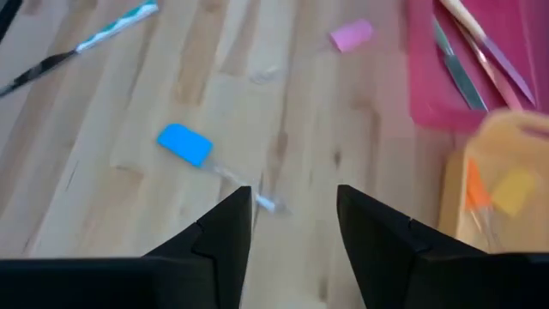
What's the camera depth reading for the orange bin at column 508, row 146? In millimeters, please. Just the number. 305
Quick one: lateral offset from the jaws to the orange bin? In millimeters, please. Just the number. Use signs: + is right. +249
